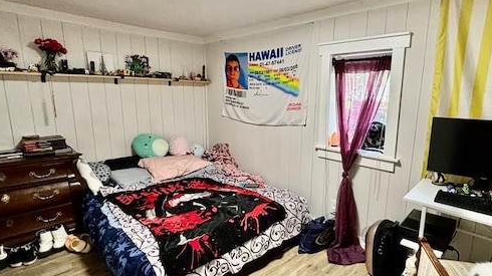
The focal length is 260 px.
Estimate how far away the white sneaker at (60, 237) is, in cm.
239.6
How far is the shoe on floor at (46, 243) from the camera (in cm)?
233.4
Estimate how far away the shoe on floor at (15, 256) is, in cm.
219.3
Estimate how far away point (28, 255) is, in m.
2.227
